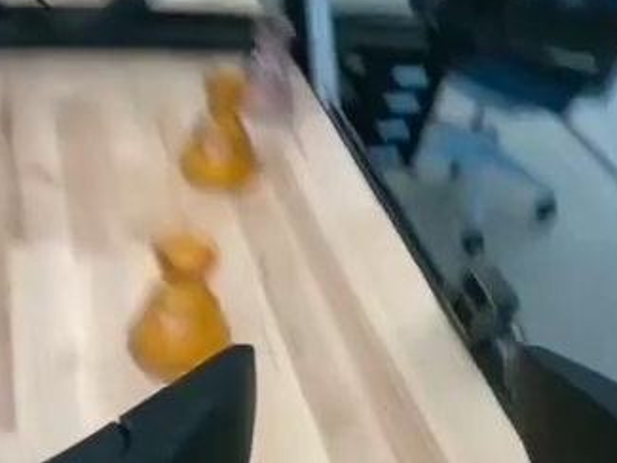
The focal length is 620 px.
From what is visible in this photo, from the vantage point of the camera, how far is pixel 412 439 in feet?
1.323

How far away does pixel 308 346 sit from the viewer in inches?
17.43

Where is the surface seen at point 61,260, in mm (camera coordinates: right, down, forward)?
(-181, 22, 457)

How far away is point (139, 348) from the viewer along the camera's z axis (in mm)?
403

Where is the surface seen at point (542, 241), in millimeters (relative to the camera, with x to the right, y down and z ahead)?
(749, 34, 1941)

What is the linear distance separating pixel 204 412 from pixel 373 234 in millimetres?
475

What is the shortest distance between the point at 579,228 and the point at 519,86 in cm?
65.4

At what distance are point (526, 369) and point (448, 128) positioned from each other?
1966 mm

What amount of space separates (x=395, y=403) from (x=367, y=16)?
0.562 m

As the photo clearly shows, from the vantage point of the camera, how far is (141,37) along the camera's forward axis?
681 millimetres

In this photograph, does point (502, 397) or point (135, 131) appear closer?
point (502, 397)

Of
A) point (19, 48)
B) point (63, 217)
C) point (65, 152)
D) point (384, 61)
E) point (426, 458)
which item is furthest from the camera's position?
point (384, 61)

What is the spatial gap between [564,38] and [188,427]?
1.789 meters

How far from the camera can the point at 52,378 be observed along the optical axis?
1.269ft

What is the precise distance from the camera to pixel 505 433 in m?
0.420

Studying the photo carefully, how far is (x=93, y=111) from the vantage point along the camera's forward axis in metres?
0.592

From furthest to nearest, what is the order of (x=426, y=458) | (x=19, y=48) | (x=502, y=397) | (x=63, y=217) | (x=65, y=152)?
(x=19, y=48), (x=65, y=152), (x=63, y=217), (x=502, y=397), (x=426, y=458)

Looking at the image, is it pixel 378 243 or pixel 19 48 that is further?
pixel 19 48

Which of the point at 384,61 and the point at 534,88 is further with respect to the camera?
the point at 534,88

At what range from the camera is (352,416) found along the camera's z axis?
407 millimetres

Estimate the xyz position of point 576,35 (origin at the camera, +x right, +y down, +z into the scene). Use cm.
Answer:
(72.9, -53.3, 166.5)

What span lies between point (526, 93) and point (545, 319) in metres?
0.625

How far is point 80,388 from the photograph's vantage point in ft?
1.266
